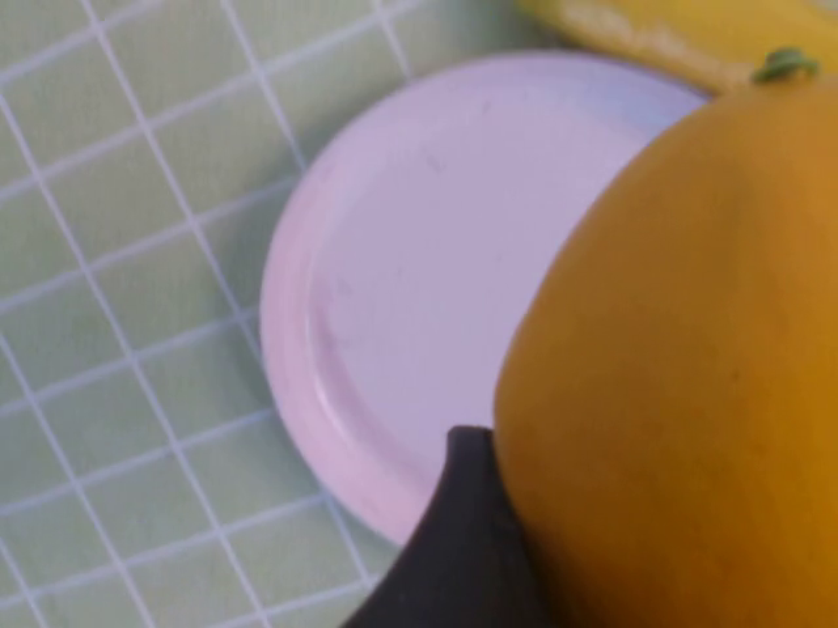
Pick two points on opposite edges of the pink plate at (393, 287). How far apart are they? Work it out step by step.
Real size ≈ 15.7 cm
Edge pixels: (299, 449), (561, 53)
Apparent size = √((561 − 299)² + (449 − 53)²) = 475 px
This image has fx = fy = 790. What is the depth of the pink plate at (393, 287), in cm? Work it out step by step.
Depth = focal length × real size / apparent size = 790 × 15.7 / 475 = 26.1 cm
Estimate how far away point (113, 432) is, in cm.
31.4
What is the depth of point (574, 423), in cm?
9.2
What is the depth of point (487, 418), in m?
0.283
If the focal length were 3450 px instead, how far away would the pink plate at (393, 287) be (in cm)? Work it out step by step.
Depth = focal length × real size / apparent size = 3450 × 15.7 / 475 = 114.0 cm
